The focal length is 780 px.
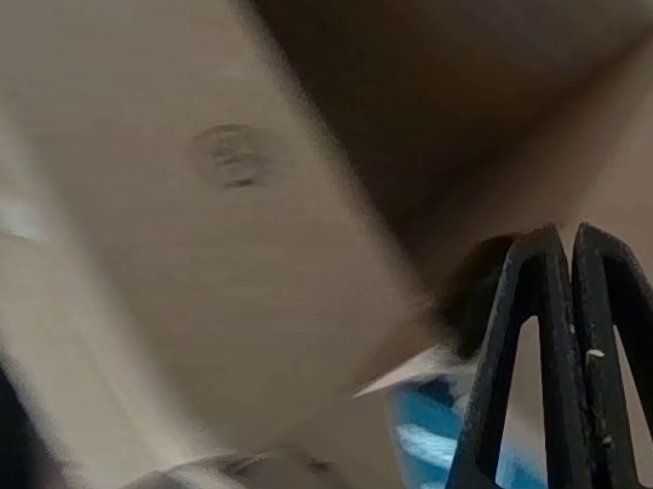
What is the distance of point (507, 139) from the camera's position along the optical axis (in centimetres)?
27.8

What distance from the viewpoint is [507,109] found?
0.27m

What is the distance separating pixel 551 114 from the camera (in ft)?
0.83

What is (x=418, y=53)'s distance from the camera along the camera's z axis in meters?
0.28

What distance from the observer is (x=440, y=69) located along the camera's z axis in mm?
278

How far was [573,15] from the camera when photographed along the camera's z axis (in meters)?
0.23

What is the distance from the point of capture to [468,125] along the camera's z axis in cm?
28.6
